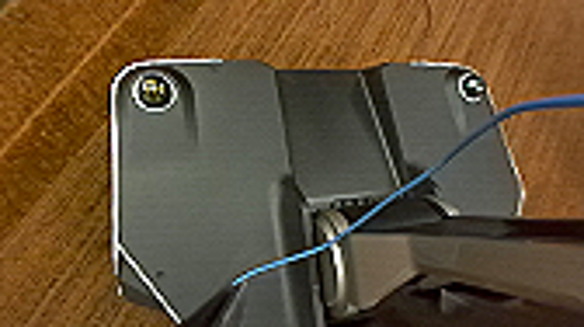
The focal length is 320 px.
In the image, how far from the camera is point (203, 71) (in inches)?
17.61

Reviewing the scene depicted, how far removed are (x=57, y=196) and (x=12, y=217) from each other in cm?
7.5

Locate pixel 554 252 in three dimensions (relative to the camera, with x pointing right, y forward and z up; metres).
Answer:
(0.138, 0.166, -0.047)

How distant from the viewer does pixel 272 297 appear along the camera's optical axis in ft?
1.24

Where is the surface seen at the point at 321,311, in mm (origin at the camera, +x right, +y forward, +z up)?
(35, 368, -173)

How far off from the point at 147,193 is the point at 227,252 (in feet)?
0.40

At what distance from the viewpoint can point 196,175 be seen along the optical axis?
409 millimetres

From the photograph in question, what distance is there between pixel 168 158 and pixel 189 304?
0.18 metres

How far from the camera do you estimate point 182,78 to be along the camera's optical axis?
0.43 m

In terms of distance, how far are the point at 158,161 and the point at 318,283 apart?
0.25 metres

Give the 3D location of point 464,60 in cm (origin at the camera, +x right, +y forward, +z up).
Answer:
(53.3, 97.4, 31.8)

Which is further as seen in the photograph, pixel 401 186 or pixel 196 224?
pixel 401 186

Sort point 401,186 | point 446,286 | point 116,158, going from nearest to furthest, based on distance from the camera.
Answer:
point 446,286
point 116,158
point 401,186

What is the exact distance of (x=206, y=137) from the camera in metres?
0.42

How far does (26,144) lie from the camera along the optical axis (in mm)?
610

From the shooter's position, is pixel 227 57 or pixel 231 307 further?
pixel 227 57

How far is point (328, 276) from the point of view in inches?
13.80

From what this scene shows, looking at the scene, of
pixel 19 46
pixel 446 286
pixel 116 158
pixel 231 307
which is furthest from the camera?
pixel 19 46

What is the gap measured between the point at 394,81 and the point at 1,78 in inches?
28.81

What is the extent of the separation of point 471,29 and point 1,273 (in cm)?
129.8

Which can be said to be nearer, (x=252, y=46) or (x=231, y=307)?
(x=231, y=307)

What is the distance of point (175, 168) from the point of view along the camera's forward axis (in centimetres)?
40.5

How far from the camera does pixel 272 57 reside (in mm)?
800
